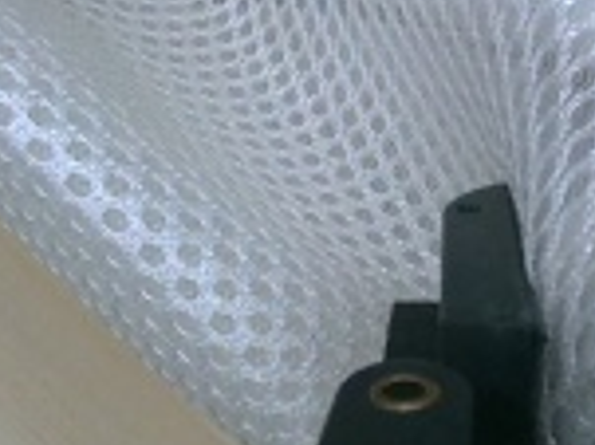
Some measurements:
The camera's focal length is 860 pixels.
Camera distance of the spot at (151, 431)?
31.8 cm
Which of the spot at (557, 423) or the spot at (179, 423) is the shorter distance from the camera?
the spot at (557, 423)
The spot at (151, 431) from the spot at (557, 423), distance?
25.5 cm
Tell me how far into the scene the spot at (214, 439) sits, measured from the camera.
31.8 cm
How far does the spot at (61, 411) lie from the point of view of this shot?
32.1 cm
